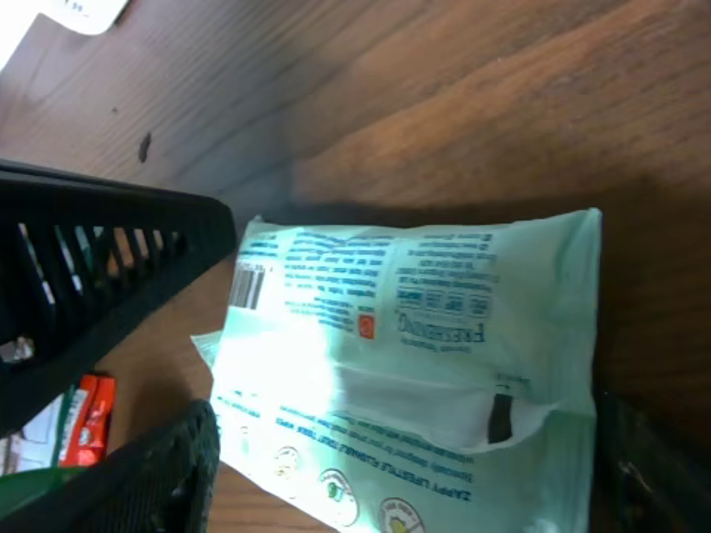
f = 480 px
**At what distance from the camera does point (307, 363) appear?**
About 118 millimetres

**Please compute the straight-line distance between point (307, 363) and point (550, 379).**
About 59 millimetres

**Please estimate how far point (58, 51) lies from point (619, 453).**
About 491 millimetres

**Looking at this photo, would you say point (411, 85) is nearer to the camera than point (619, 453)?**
No

